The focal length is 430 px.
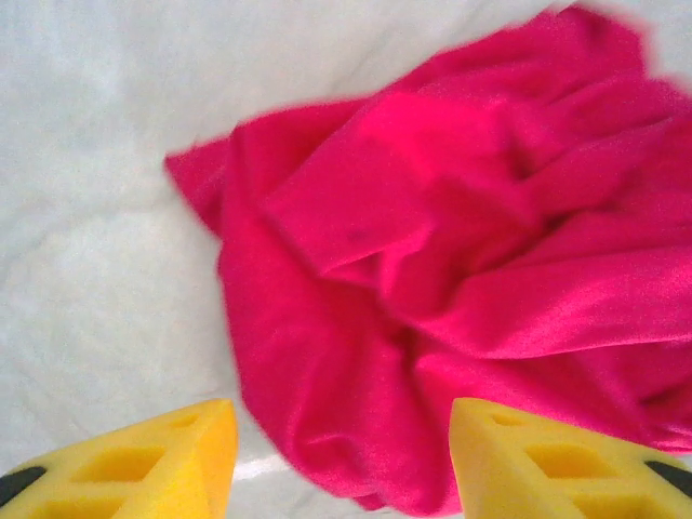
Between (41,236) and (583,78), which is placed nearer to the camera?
(41,236)

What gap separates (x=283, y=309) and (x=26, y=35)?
0.19m

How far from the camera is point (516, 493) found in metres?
0.06

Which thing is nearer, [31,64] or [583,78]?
[31,64]

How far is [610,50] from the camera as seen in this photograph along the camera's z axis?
0.24m

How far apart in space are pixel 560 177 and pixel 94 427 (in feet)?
0.90

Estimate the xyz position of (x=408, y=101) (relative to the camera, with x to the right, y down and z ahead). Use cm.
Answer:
(3.0, -7.1, 18.8)

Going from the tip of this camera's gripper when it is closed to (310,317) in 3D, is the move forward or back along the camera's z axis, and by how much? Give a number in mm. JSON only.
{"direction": "forward", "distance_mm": 109}

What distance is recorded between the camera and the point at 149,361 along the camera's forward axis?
22.5 centimetres

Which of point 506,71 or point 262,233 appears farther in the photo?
point 506,71

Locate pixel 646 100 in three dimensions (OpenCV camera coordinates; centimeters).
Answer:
(17.2, -9.0, 23.6)

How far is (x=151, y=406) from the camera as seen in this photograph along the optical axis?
226 mm

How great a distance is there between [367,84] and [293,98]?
1.67 inches

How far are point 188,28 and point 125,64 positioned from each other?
3.7 cm

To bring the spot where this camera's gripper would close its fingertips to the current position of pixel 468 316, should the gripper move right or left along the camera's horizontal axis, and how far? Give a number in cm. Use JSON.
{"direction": "right", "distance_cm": 5.9}

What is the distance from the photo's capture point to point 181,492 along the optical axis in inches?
2.49

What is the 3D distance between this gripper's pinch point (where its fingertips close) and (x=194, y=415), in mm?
32

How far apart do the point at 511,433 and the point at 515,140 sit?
7.08 inches

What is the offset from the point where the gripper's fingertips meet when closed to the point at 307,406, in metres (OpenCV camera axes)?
(-0.016, 0.033, 0.105)

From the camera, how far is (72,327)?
0.714 ft

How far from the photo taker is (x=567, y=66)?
0.23 meters

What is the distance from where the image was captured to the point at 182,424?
0.256 ft

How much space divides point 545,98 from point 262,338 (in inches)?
7.71

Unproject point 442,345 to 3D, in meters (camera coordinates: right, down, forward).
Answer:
(0.050, 0.041, 0.206)

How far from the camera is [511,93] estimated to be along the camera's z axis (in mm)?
220
